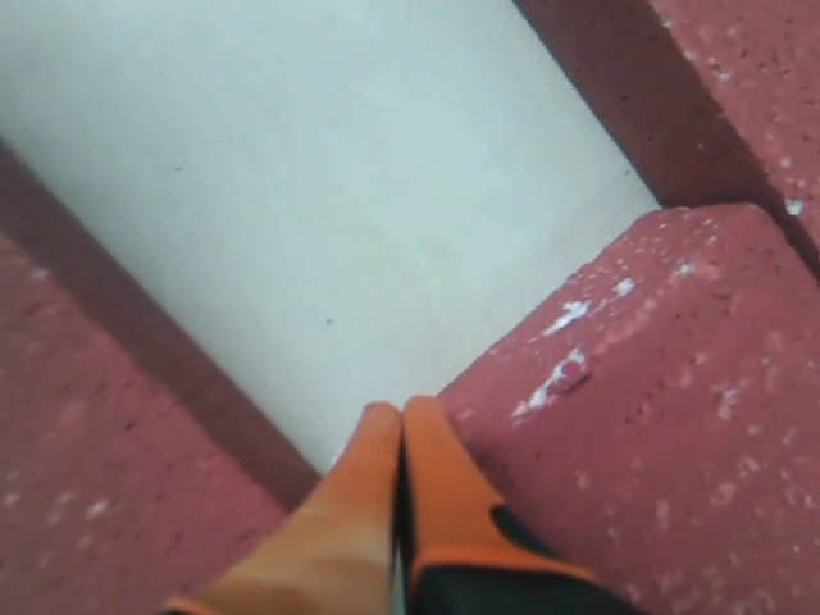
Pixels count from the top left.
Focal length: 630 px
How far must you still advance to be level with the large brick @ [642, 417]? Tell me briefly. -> Roughly 0.029 m ahead of the tips.
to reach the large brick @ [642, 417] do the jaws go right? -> Yes.
